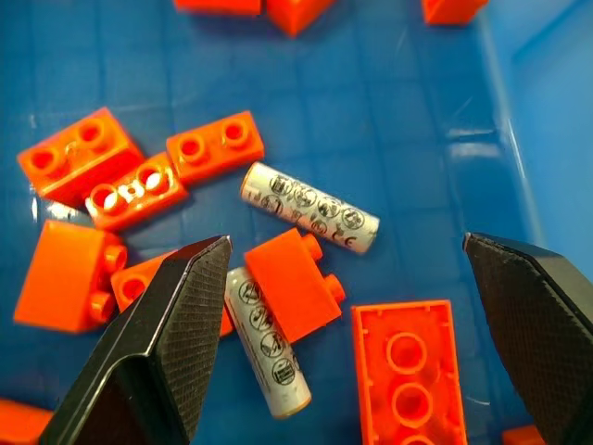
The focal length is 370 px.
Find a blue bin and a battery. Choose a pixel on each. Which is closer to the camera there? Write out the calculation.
Blue bin: pixel (451, 132), depth ≈ 14.6 cm
Battery: pixel (281, 379), depth ≈ 11.0 cm
Depths: 11.0 < 14.6
Answer: battery
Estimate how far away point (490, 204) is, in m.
0.138
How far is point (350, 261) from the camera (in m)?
0.132
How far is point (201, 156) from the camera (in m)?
0.123
